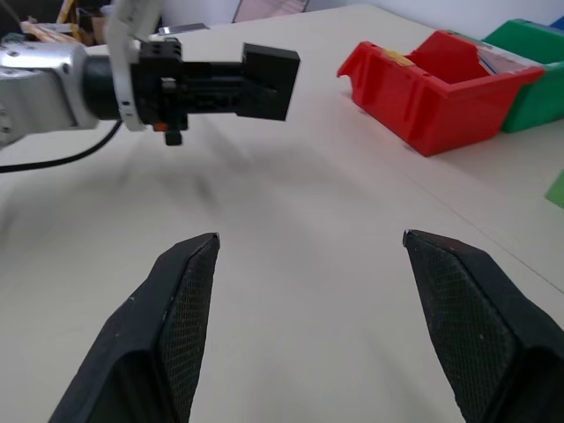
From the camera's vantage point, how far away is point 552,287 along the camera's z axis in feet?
0.790

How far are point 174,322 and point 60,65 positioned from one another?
24.4 cm

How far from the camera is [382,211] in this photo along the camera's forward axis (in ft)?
0.972

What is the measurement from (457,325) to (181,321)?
0.057 m

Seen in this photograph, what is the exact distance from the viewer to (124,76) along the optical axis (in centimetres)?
23.5

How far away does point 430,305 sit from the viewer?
0.286 feet

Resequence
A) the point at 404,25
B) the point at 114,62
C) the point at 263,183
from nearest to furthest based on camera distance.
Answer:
1. the point at 114,62
2. the point at 263,183
3. the point at 404,25

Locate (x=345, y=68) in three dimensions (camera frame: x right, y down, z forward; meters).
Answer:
(0.084, -0.176, 0.424)

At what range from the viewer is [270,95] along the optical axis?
0.269 metres

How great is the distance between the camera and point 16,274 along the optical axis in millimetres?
239

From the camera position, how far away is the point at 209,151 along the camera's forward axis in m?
0.349

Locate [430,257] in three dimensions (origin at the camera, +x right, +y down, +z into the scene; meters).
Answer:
(0.038, 0.012, 0.087)

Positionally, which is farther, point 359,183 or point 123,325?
point 359,183

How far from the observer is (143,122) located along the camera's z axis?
0.860ft

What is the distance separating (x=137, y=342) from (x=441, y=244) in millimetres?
70

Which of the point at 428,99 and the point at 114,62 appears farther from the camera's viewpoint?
the point at 428,99

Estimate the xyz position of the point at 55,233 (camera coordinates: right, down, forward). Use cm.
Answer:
(-17.2, 1.6, 26.6)

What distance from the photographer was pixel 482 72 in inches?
16.10

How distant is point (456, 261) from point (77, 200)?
30.1 cm

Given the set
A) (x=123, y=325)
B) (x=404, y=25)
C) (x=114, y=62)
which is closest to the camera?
(x=123, y=325)

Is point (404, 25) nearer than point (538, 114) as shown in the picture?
No

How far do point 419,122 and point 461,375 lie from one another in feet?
1.056

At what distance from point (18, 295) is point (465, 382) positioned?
26.4cm
